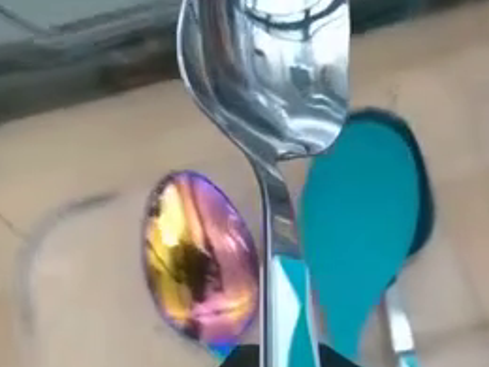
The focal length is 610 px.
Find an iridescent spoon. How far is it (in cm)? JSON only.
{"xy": [198, 253], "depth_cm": 18.7}
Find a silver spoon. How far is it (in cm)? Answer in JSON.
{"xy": [268, 27], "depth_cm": 12.8}
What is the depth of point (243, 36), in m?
0.127
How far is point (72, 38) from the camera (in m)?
0.203
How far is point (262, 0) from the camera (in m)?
0.128
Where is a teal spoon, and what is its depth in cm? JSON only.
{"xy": [367, 213], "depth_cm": 18.2}
